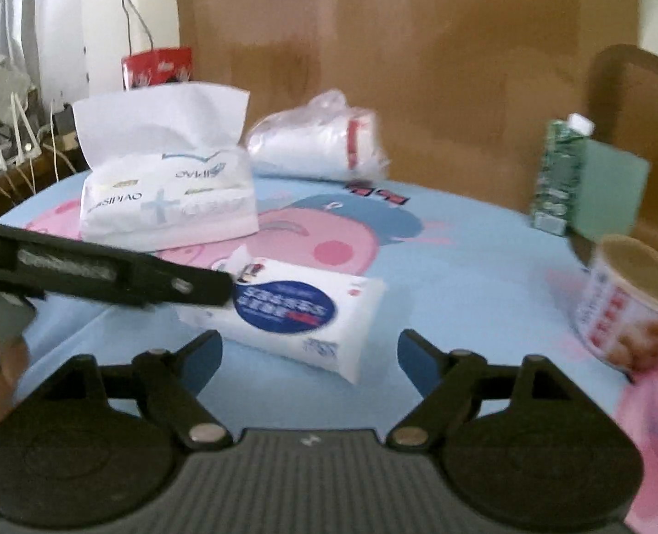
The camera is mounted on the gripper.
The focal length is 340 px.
Input: Point (405, 264) — depth, in cm?
Output: 21.7 cm
Input: Tell me how far it is between point (405, 264) and point (514, 377). Measure in cm.
Output: 14.1 cm
Input: Give me the range from the camera to point (476, 179). Measure in cm.
Output: 37.0 cm
